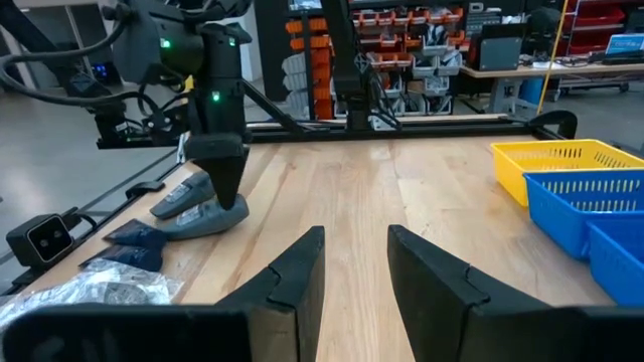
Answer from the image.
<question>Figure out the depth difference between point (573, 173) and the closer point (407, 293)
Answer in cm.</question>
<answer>29.6 centimeters</answer>
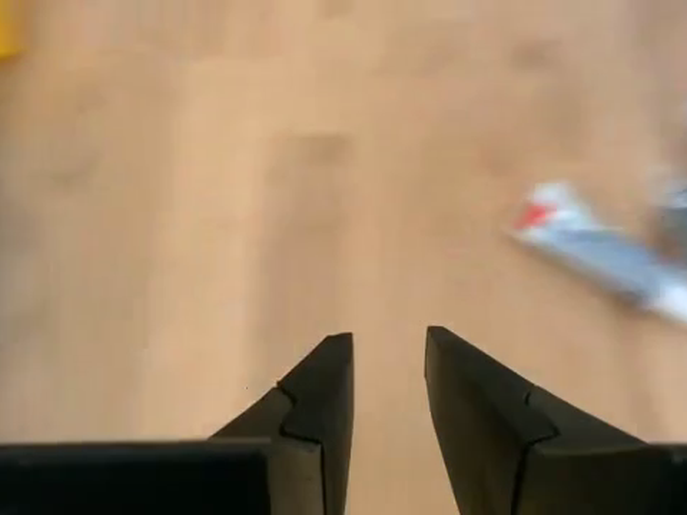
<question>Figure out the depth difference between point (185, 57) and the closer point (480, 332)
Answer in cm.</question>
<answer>4.6 centimeters</answer>
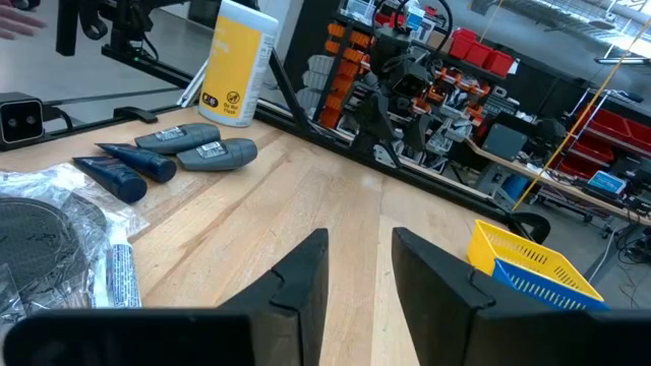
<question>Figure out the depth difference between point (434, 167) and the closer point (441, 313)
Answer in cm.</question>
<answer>223.1 centimeters</answer>
